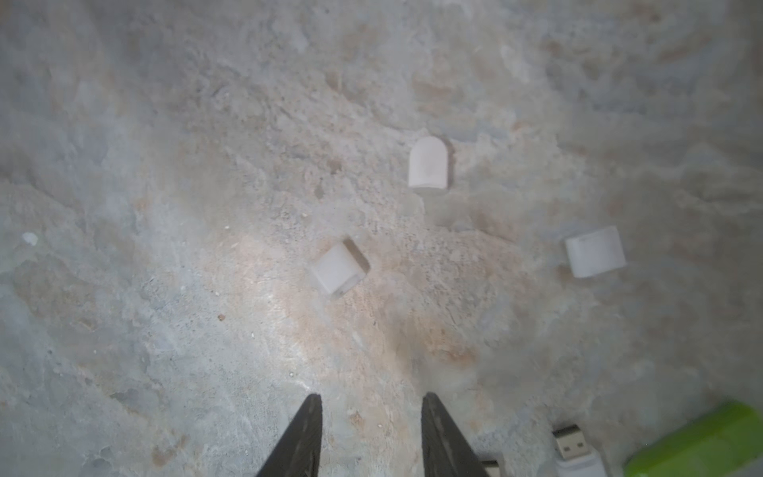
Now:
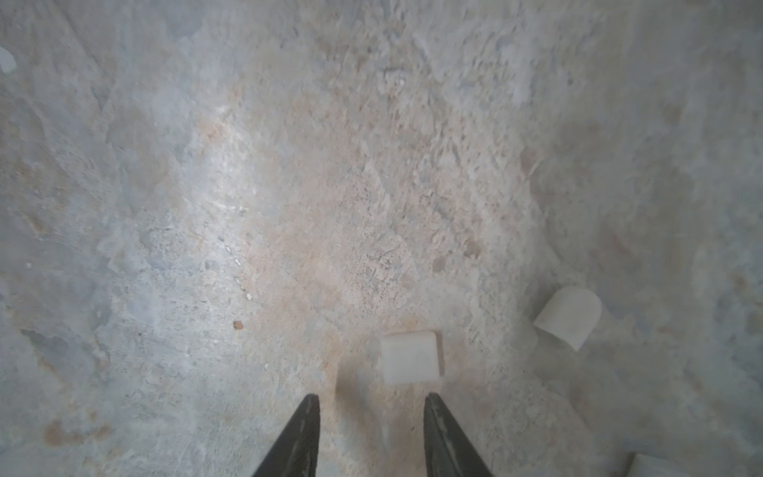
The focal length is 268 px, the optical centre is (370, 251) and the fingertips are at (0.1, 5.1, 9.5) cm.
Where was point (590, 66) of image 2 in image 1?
out of view
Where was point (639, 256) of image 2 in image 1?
[456, 86]
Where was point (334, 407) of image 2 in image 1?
[311, 339]
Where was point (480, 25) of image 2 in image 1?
[250, 24]
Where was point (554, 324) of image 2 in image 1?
[416, 178]
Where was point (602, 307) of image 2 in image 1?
[445, 142]
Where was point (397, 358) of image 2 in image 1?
[329, 277]
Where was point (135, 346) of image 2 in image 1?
[172, 369]
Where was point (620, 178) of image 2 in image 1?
[404, 44]
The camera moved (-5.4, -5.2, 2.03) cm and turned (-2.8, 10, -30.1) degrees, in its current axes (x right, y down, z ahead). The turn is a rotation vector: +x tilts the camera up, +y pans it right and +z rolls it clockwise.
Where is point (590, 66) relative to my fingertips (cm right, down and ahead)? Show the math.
In image 1: out of view, so can't triangulate
Depth by eye ≈ 9.4 cm
Right of the camera ≈ 7.7 cm
Down from the camera ≈ -6.1 cm
Offset = (right, down, depth) - fingertips = (7.7, -6.1, 9.4) - (0.1, 5.1, 9.5) = (7.6, -11.2, -0.1) cm
Between the fingers? no
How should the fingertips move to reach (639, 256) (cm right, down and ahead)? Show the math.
In image 1: (456, 86)
Lens distortion: small
Without the rotation = (456, 86) rotated by (2.8, -10, 30.1) degrees = (481, 131)
Disparity in x = 481 - 639 = -158 px
Pixels from centre = 481 - 370 = 111 px
Depth = (focal length * move right - pixels from centre * move ahead) / disparity = (268 * (-5.4) - 111 * 2.03) / (-158) = (-1447.2 - 225.33) / (-158) = -1672.53 / (-158) = 10.6 cm
Right of the camera = (x - centre x) * depth / focal length = (639 - 370) * 10.6 / 268 = 10.6 cm
Down from the camera = (y - centre y) * depth / focal length = (256 - 251) * 10.6 / 268 = 0.2 cm
Offset = (right, down, depth) - fingertips = (10.6, 0.2, 10.6) - (0.1, 5.1, 9.5) = (10.5, -4.9, 1.1) cm
Between the fingers? no
